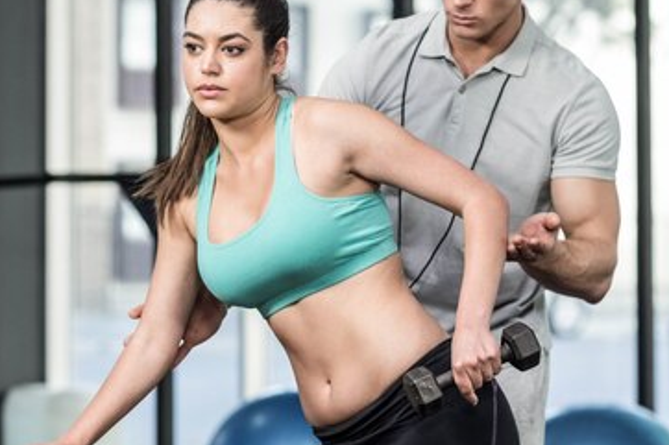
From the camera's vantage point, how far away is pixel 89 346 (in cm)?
1265

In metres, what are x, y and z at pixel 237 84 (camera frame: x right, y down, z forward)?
(-0.13, -0.18, 3.80)

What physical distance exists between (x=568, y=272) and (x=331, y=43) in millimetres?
7784

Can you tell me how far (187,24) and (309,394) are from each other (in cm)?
53

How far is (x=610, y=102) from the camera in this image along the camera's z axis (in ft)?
14.1

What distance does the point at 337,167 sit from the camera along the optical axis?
12.4 ft

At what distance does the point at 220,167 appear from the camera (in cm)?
397

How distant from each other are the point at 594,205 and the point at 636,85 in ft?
13.6

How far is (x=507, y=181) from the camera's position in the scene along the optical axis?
14.1 feet

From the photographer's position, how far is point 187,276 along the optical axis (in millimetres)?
4131

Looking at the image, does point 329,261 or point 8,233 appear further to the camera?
point 8,233

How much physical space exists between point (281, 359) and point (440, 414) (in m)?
8.18

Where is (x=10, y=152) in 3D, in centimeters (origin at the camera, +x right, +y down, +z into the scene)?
(-132, -29, 1177)

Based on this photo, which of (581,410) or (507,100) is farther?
(581,410)

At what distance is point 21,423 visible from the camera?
1160cm

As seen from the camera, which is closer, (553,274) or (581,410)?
(553,274)

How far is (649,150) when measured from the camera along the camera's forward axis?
27.0ft

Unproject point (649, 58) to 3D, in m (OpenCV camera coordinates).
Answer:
(0.89, -0.47, 8.22)

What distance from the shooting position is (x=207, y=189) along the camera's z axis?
3935 mm

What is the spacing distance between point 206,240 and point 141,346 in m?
0.32

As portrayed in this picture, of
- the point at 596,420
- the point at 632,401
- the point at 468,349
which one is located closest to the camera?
the point at 468,349

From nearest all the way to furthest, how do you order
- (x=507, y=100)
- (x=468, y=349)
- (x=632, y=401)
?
(x=468, y=349)
(x=507, y=100)
(x=632, y=401)

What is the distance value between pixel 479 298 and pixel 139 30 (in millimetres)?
9092
